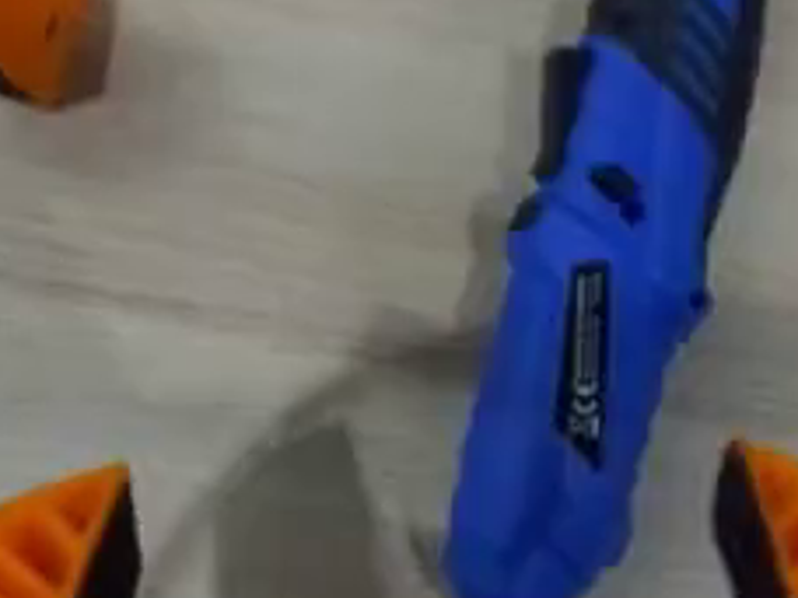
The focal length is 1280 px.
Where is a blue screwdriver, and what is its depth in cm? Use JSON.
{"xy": [649, 89], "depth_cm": 32.0}
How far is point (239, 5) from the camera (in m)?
0.358
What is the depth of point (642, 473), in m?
0.361
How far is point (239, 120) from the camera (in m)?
0.358
